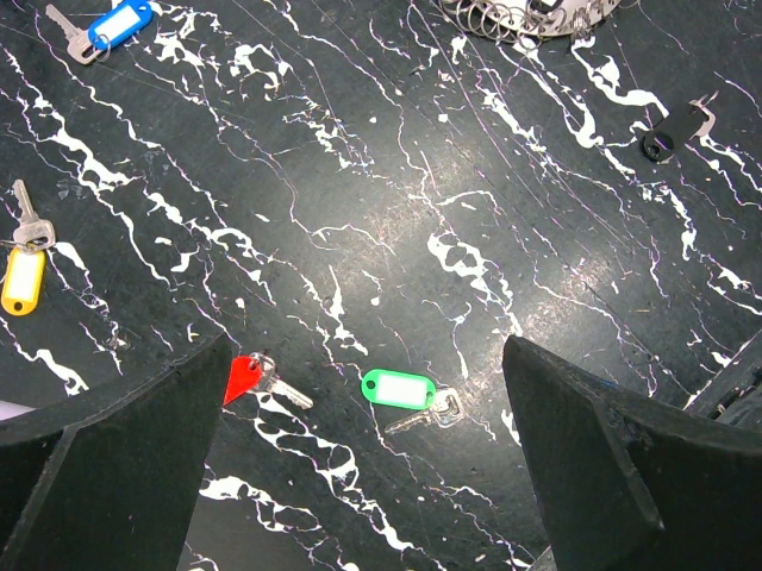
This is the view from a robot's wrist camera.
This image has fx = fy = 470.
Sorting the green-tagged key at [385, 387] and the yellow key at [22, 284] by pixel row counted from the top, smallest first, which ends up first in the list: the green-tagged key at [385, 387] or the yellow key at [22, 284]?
the yellow key
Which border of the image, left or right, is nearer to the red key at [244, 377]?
left
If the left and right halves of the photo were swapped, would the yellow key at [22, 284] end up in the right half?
yes
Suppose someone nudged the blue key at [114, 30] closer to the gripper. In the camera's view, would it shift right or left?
right
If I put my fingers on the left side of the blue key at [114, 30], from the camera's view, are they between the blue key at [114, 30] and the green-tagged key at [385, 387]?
no
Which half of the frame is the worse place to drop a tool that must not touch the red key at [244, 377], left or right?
left
